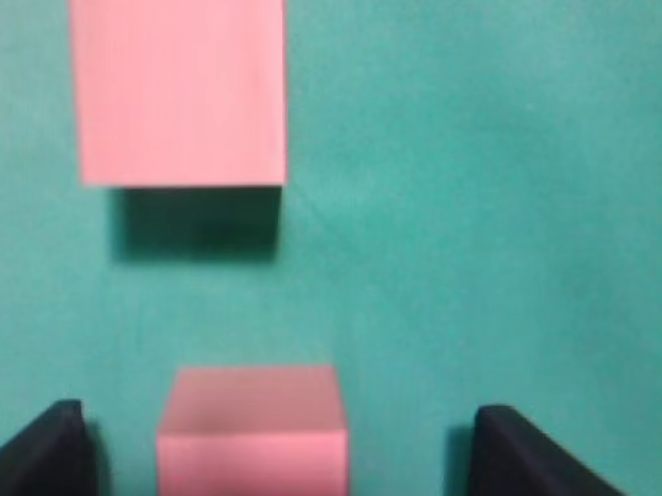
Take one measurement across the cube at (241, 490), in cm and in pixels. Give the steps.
Physical span ≈ 2.8 cm
Endpoints: (157, 490), (348, 490)
Span in the image = 348 − 157 = 191 px
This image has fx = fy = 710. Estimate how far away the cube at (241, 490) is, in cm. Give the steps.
Depth = focal length × physical span / span in the image = 710 × 2.8 / 191 = 10.4 cm
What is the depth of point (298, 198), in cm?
12.6
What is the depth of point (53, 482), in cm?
8.8
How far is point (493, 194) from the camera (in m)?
0.126
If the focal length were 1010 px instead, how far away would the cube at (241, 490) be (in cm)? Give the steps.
Depth = focal length × physical span / span in the image = 1010 × 2.8 / 191 = 14.8 cm
